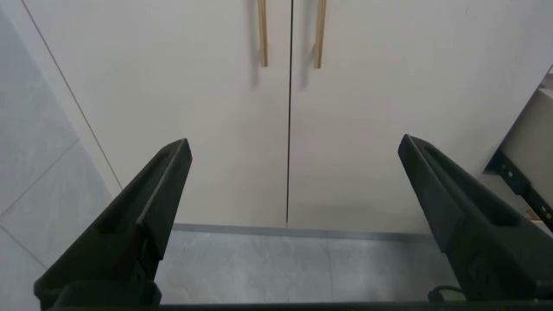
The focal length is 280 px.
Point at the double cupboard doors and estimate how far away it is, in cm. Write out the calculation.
Pixel: (390, 130)
Endpoints: (85, 116), (516, 116)
Size in pixels = 516 - 85 = 431 px
Actual size ~ 80.2 cm
Distance = focal length * actual size / size in pixels = 280 * 80.2 / 431 = 52.1 cm
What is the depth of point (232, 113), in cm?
51.5
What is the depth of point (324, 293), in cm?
72.0
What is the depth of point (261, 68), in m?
0.455
